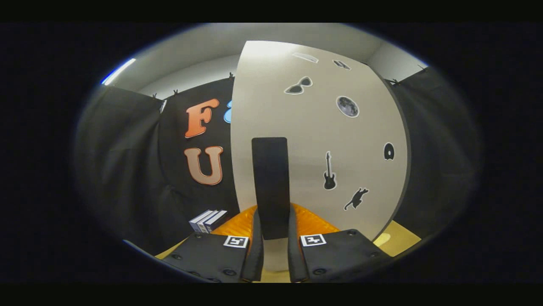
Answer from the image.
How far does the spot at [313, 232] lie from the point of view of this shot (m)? It's about 0.085m away.
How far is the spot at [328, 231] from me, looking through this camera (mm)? 82mm or so.
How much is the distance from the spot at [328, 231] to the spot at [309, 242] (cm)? Looks like 2.5cm.
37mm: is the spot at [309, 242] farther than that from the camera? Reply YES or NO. YES
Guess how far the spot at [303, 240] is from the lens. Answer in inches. Estimated at 2.7in.
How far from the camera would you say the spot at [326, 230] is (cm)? It's roughly 8.5cm from the lens.
